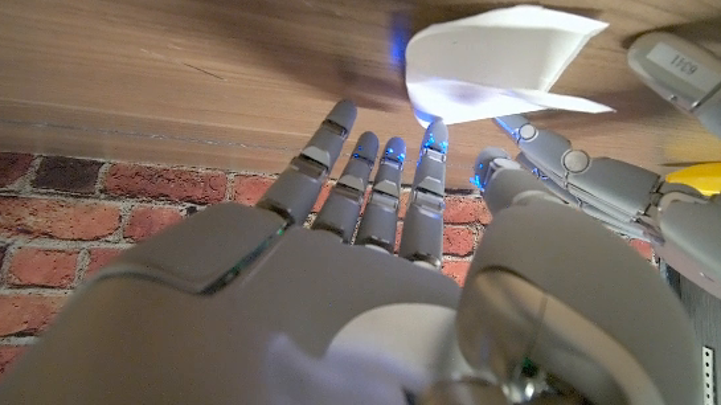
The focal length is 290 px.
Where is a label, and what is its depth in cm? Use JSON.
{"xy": [498, 65], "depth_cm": 12.7}
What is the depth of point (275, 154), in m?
0.396
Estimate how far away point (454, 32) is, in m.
0.115
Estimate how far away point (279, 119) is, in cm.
24.3
